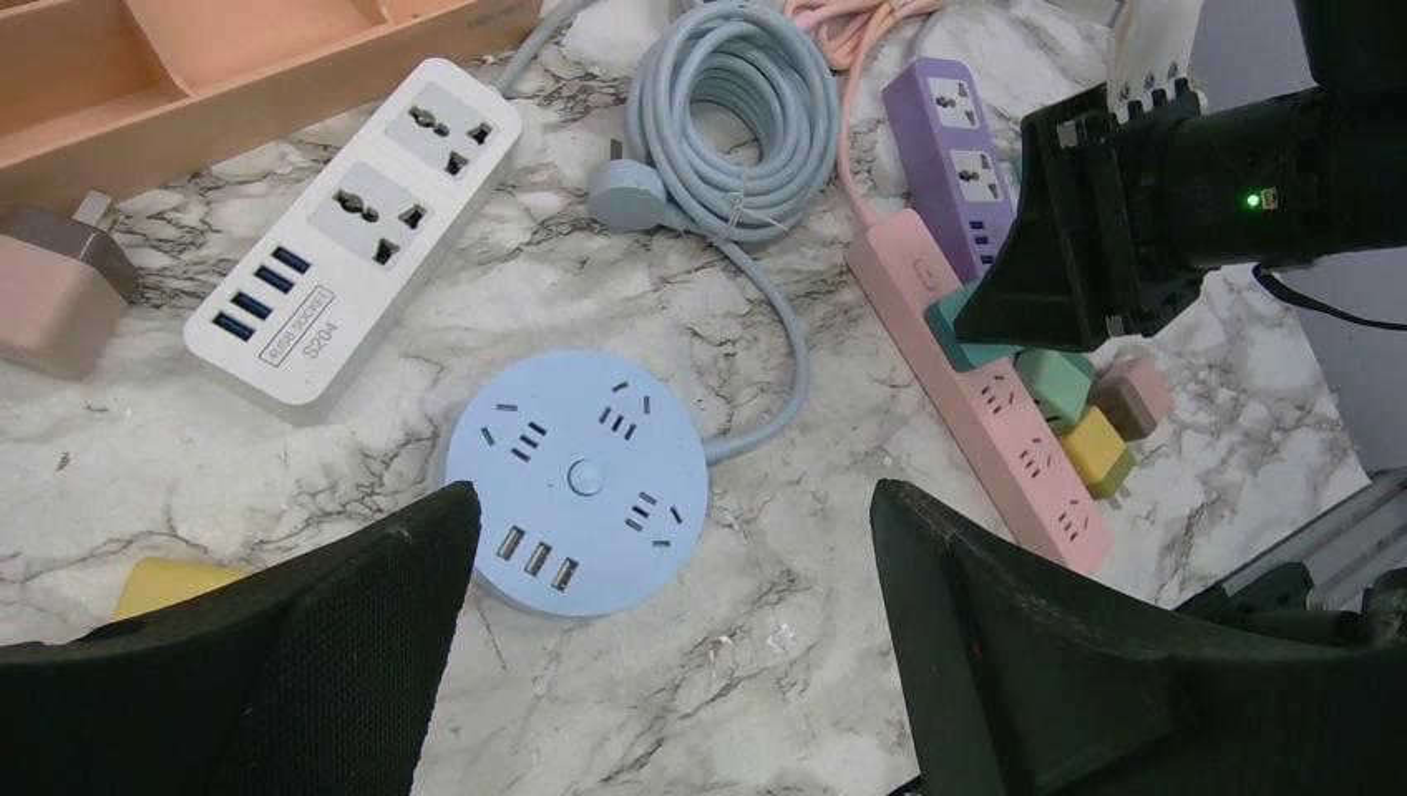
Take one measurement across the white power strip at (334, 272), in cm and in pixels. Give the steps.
True span ≈ 16.0 cm
Opposite edges: (237, 392), (487, 87)
Span in the image = √((487 − 237)² + (392 − 87)²) = 394 px
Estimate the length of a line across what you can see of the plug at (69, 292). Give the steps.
True span ≈ 5.2 cm
Opposite edges: (69, 218), (69, 377)
Span in the image = 377 − 218 = 159 px
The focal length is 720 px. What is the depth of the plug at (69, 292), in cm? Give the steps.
Distance from the camera = focal length × true span ÷ span in the image = 720 × 5.2 ÷ 159 = 23.5 cm
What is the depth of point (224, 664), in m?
0.07
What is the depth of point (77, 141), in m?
0.23
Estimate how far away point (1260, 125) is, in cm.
23.9
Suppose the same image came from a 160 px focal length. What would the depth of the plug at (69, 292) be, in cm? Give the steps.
Distance from the camera = focal length × true span ÷ span in the image = 160 × 5.2 ÷ 159 = 5.2 cm
